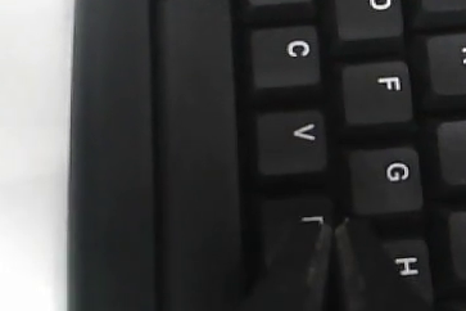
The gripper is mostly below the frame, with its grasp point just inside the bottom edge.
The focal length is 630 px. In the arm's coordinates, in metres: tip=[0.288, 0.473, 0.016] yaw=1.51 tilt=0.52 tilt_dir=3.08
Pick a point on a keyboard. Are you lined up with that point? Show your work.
Keyboard: pixel (448, 43)
Where the gripper would land: (330, 296)
Gap right in the picture ≈ 0.026 m
Gap up in the picture ≈ 0.055 m
Picture right, in the arm's axes = (cos(yaw), sin(yaw)) = (cos(1.51), sin(1.51)) = (0.061, 0.998)
Picture up, in the arm's axes = (-sin(yaw), cos(yaw)) = (-0.998, 0.061)
Move = gap right * picture right + gap up * picture up = 0.026 * (0.061, 0.998) + 0.055 * (-0.998, 0.061) = (-0.053, 0.029) m
Target = tip + move = (0.288, 0.473) + (-0.053, 0.029) = (0.235, 0.502) m
Distance to move = sqrt((-0.053)^2 + 0.029^2) = 0.060 m
Lined up (within 0.02 m)? 0.060 >= 0.02, so no
